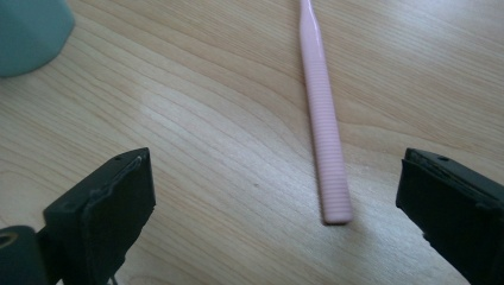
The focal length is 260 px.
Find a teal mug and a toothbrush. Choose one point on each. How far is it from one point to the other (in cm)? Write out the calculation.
Teal mug: pixel (37, 21), depth: about 15.3 cm
Toothbrush: pixel (333, 183), depth: about 12.2 cm
Gap in the image plane: about 19.0 cm
Depth gap = 15.3 - 12.2 = 3.1 cm
Distance = sqrt(gap in the image plane^2 + depth gap^2) = sqrt(19.0^2 + 3.1^2) = 19.3 cm
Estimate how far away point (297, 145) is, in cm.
13.6
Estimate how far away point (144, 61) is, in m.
0.166
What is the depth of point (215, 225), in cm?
12.3
